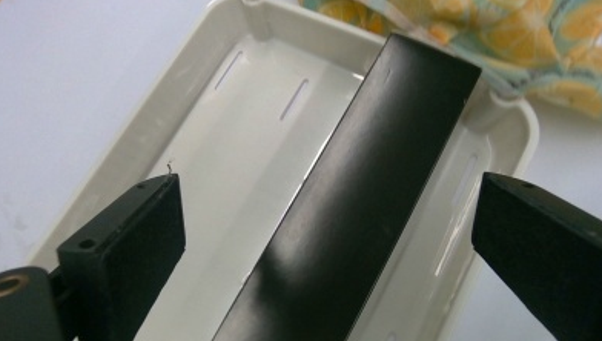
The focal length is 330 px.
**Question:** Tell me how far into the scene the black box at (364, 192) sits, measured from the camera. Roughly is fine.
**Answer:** 148mm, roughly.

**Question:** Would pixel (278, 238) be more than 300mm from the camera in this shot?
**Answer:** Nope.

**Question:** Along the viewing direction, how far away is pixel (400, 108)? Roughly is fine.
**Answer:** 157mm from the camera.

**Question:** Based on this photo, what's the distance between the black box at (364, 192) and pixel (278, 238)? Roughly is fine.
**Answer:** That's roughly 43mm.

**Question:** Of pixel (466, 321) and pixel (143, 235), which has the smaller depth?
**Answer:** Looks like pixel (143, 235).

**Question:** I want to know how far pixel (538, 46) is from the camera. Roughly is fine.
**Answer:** About 163mm from the camera.

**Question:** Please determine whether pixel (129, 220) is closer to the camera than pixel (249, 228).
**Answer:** Yep.

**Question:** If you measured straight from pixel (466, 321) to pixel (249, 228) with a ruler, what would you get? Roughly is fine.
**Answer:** Just about 132mm.

